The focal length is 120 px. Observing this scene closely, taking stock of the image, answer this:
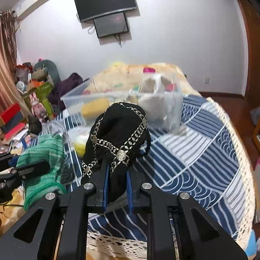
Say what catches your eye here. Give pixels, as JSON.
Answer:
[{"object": "black chain-patterned hat", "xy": [119, 132]}]

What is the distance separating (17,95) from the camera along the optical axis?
1157 millimetres

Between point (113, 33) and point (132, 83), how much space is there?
102.1 centimetres

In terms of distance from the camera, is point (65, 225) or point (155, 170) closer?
point (65, 225)

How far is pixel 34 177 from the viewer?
0.338ft

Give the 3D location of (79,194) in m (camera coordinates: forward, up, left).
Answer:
(0.059, -0.037, 0.028)

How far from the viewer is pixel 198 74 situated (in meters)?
1.418

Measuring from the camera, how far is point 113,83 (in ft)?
2.375

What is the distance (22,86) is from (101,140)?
6.856ft

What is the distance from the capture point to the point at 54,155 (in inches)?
5.31

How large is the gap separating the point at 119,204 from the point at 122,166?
72mm

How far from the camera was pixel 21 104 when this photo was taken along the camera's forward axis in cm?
123.6

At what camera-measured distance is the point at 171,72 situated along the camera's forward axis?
0.745m

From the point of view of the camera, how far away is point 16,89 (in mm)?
1146

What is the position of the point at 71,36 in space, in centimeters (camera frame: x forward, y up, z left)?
(116.5, 127.8, 73.5)

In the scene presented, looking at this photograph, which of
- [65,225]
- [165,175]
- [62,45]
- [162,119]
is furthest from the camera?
[62,45]

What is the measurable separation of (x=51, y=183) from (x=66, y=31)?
1.872 meters

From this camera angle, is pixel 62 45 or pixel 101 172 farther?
pixel 62 45
